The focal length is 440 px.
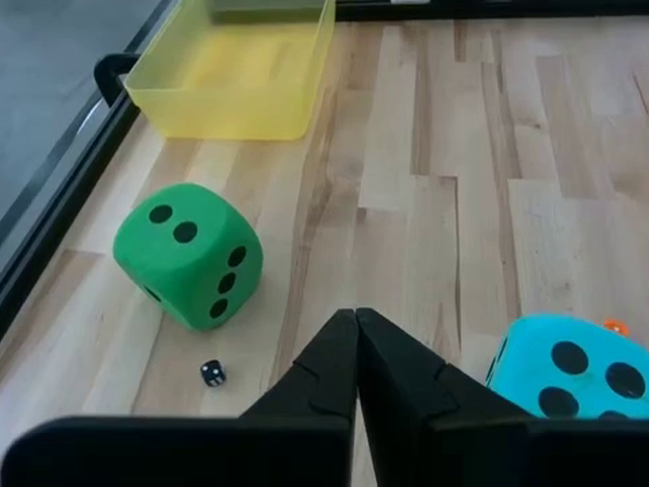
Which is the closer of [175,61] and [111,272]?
[111,272]

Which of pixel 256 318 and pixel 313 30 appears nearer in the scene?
pixel 256 318

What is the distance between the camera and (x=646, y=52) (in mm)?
485

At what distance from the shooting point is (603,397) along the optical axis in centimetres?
20.7

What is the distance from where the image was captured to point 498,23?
1.794 feet

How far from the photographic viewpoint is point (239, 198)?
41.4 centimetres

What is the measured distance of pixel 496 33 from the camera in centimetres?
53.5

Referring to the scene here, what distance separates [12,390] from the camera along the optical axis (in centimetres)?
32.0

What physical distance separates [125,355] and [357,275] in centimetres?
19.0

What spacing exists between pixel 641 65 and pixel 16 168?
2243 millimetres

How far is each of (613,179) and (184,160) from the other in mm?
404

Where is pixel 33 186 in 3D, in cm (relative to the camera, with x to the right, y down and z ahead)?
(-124.7, -24.6, 183.7)

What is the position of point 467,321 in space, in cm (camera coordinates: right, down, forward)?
(10.4, 5.7, 32.0)

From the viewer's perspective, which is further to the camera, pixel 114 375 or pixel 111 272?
pixel 111 272

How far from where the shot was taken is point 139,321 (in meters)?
0.346

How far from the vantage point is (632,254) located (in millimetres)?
339

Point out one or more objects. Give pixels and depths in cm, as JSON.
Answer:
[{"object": "teal die", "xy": [583, 376], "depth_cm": 21.3}]

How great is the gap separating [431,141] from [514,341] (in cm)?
25.2
